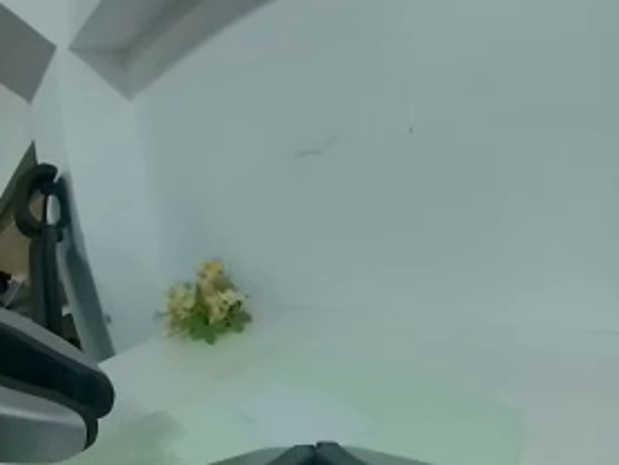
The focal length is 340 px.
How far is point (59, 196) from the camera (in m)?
0.761
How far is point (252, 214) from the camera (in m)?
0.648
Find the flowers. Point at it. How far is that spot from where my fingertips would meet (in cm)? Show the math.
Where the fingertips would meet: pixel (294, 441), depth ≈ 10.7 cm
Flowers: pixel (203, 301), depth ≈ 57.9 cm
Ahead = object depth − fingertip depth = 57.9 − 10.7 = 47.2 cm
Right of the fingertips ≈ -19.0 cm
Down from the fingertips ≈ -2.0 cm
Straight-line distance = √(ahead² + right² + down²) = √(47.2² + (-19.0)² + (-2.0)²) = 50.9 cm
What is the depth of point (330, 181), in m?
0.530
